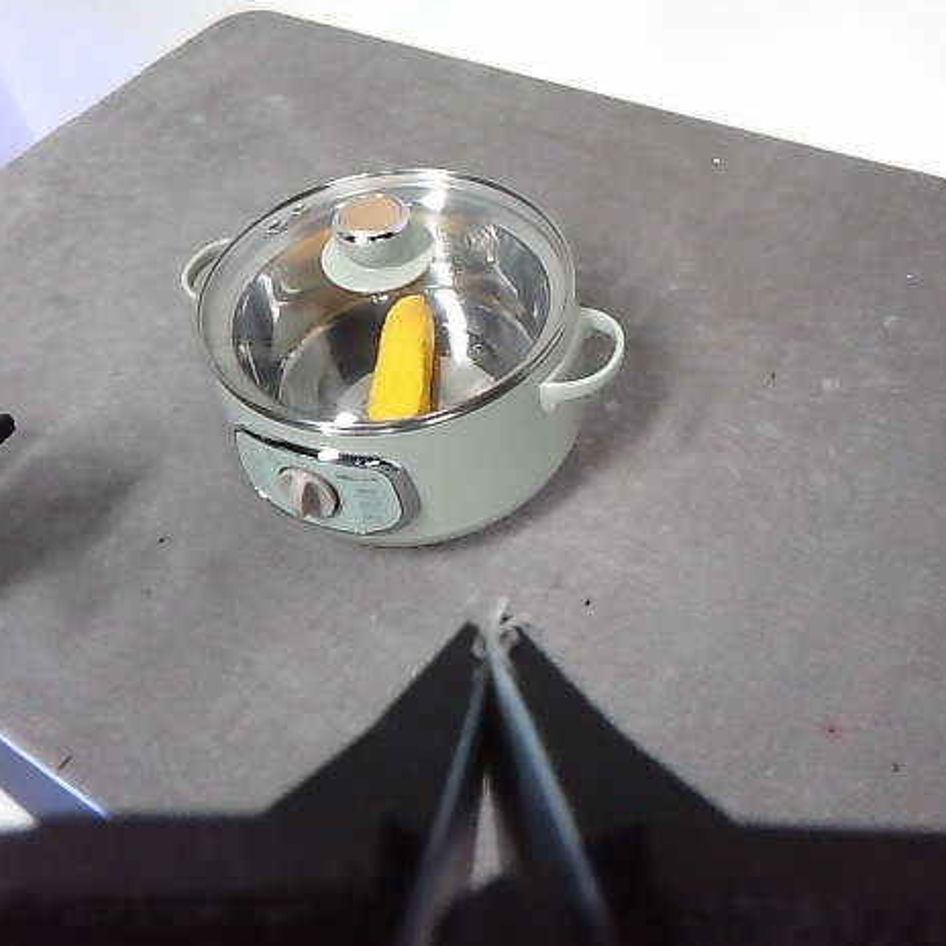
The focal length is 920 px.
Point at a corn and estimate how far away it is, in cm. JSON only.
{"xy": [402, 359], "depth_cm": 61.5}
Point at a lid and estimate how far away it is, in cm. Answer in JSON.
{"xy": [382, 286], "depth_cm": 53.6}
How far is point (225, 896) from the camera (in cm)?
5.2
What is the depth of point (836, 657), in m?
0.544
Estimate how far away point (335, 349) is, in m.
0.658
